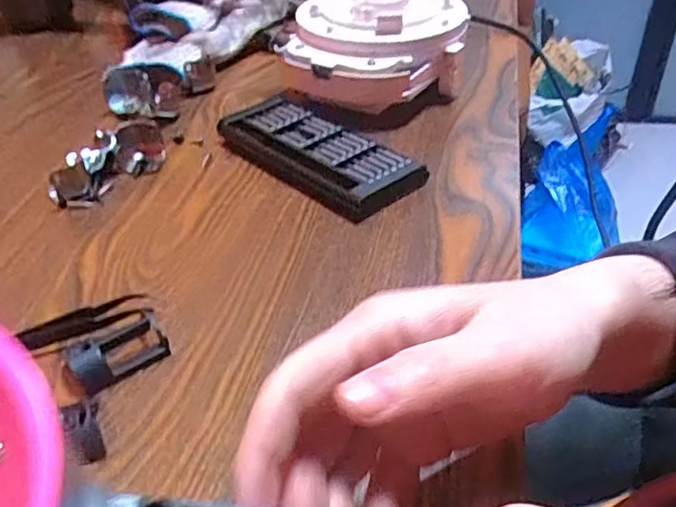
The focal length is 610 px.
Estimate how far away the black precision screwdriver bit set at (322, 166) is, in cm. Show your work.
Edge pixels: (217, 125), (428, 177)
Real size ≈ 15.2 cm
Size in the image = √((428 - 217)² + (177 - 125)²) = 217 px
Depth = focal length × real size / size in the image = 610 × 15.2 / 217 = 42.7 cm
